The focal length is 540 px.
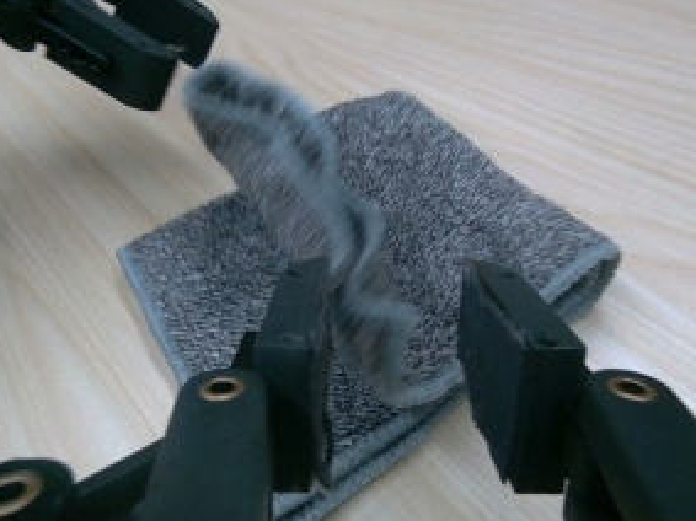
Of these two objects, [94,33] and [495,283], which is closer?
[495,283]

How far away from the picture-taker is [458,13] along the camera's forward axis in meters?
0.333

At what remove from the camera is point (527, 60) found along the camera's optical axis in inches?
11.40

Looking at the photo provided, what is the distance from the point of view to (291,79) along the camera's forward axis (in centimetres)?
31.2

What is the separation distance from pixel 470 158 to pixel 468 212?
0.024m

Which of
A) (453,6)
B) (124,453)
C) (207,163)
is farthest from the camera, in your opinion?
(453,6)

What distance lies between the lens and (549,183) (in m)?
0.229

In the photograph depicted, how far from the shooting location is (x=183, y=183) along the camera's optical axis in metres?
0.267

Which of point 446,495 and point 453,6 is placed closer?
point 446,495

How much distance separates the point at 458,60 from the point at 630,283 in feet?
0.548

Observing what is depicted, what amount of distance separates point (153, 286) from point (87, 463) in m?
0.069

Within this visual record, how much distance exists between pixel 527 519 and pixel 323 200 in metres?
0.108

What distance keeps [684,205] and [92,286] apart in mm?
247

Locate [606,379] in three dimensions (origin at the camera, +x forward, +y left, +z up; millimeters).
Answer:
(71, -35, -16)

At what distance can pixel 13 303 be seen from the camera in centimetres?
23.2

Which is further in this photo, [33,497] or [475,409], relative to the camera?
[475,409]

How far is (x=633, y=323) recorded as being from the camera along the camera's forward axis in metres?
0.181

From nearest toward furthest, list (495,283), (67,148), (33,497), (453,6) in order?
1. (33,497)
2. (495,283)
3. (67,148)
4. (453,6)

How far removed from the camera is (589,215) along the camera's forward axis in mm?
214

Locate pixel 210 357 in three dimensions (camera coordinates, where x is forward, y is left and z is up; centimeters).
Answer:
(19.0, 4.9, -3.5)

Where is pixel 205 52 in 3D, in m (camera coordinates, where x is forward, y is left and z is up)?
(0.223, 0.059, 0.087)

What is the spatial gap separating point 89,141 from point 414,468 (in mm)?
256

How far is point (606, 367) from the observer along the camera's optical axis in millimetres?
172
